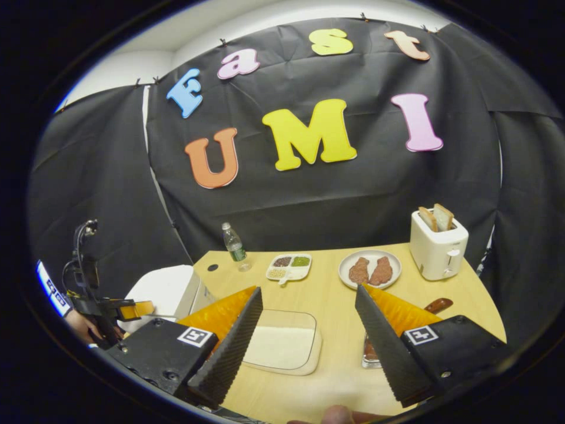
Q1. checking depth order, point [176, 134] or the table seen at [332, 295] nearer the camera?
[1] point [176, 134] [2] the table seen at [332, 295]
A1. 2

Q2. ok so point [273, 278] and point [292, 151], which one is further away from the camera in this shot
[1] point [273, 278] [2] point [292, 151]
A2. 2

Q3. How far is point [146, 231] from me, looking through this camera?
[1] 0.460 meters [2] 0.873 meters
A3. 2

